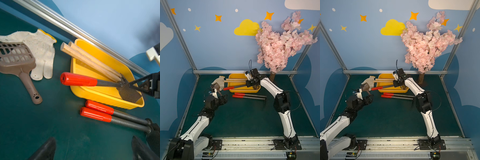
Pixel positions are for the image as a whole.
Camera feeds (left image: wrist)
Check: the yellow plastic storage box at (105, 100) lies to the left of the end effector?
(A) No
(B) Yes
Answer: A
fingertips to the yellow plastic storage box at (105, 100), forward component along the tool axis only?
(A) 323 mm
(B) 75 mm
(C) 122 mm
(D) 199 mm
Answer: D
